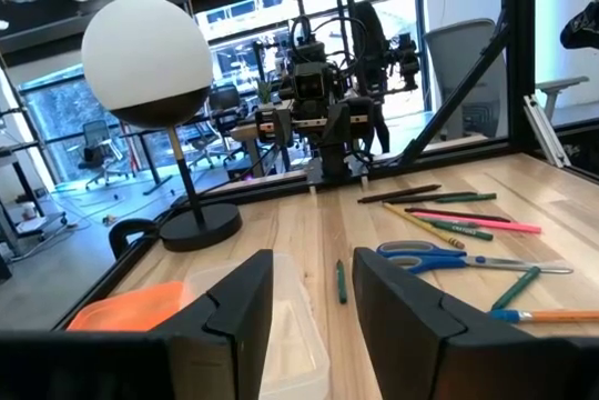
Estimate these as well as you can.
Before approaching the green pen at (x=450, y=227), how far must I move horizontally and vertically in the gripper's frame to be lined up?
The in-plane displacement from the gripper axis to the green pen at (x=450, y=227) amounts to 0.216 m right and 0.139 m down.
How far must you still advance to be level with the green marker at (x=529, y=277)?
Around 0.214 m to go.
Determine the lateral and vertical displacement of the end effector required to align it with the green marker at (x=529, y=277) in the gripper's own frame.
0.236 m right and 0.135 m down should do it.
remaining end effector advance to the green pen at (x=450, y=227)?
Still 0.347 m.
